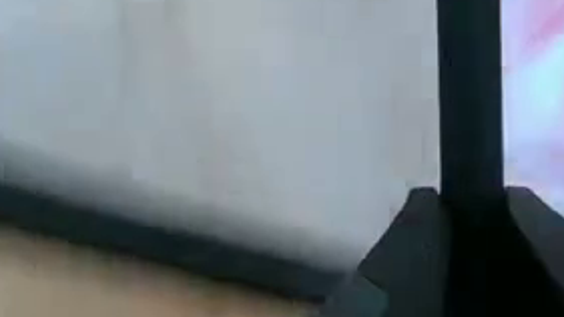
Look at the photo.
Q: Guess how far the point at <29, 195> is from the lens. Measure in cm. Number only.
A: 17.3
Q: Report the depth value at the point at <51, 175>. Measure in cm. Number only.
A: 17.3
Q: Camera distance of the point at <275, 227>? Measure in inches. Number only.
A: 6.5
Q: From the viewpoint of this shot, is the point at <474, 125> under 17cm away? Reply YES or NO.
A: YES.
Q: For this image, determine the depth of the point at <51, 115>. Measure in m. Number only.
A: 0.177
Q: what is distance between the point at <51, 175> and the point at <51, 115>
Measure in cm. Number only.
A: 1.5
